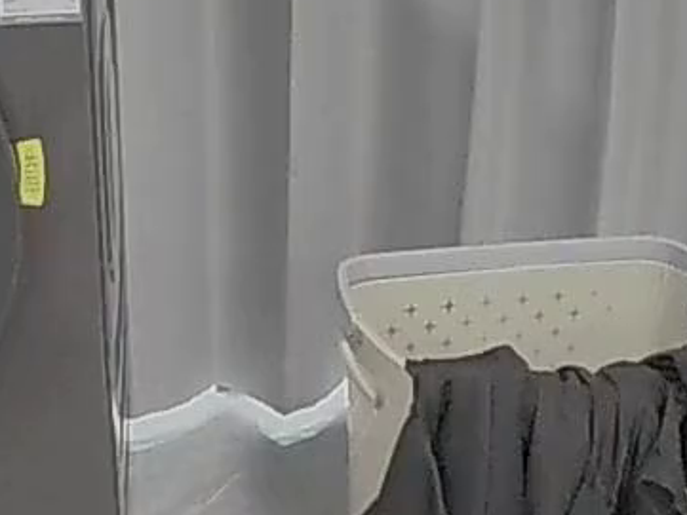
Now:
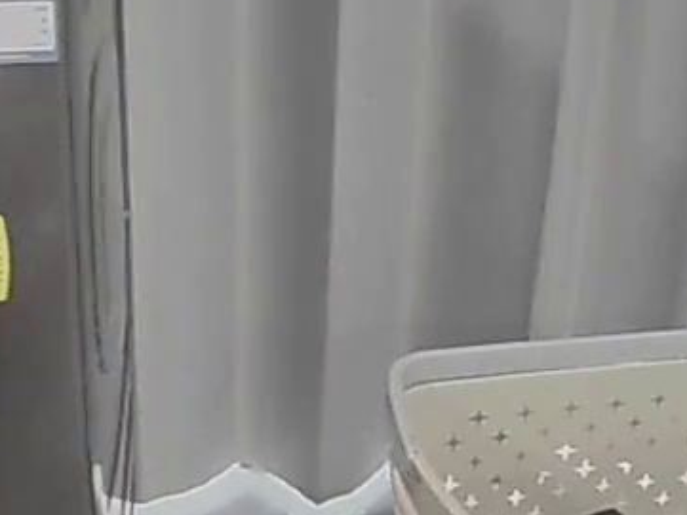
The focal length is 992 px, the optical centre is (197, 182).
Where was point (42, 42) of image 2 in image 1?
[71, 7]
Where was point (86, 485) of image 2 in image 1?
[103, 355]
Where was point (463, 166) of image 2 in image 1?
[399, 121]
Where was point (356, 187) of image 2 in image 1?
[310, 138]
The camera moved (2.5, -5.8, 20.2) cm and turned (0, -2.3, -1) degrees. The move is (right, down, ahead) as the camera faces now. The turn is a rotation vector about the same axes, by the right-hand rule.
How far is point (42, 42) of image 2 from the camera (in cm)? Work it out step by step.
Match in image 1: (71, 7)
Lens distortion: small
Without the rotation = (71, 7) rotated by (0, 2.3, 1) degrees = (114, 6)
Parallax in x = 114 - 42 = 72 px
Pixels from centre = 114 - 197 = -83 px
Depth = (focal length * move right - pixels from centre * move ahead) / parallax = (992 * 2.5 - (-83) * 20.2) / 72 = (2480 - (-1676.6)) / 72 = 4156.6 / 72 = 57.7 cm
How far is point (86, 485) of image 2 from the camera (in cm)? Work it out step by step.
Match in image 1: (103, 355)
Lens distortion: too large to triangulate
Depth by eye ~ 66.2 cm
